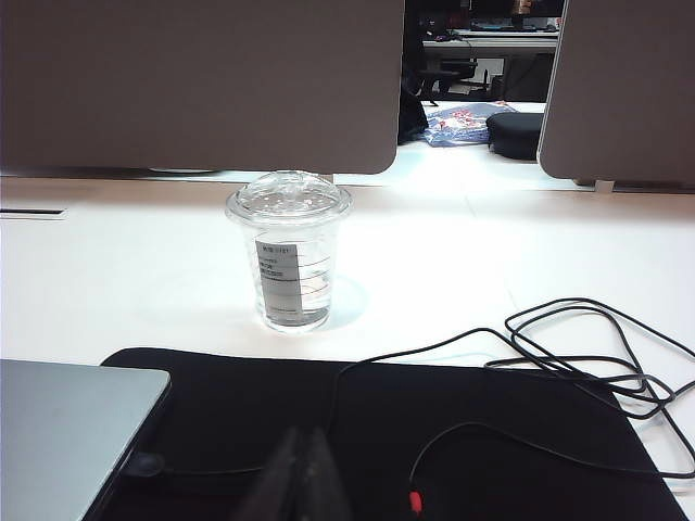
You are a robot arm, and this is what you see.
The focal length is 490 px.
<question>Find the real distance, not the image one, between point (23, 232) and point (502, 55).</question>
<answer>Roughly 342.9 centimeters.</answer>
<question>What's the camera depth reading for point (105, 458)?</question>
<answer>Roughly 26.1 centimeters.</answer>
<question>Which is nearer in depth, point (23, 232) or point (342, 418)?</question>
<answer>Point (342, 418).</answer>
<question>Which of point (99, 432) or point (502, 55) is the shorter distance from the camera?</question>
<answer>Point (99, 432).</answer>
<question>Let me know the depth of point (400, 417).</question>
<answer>Roughly 31.5 centimeters.</answer>
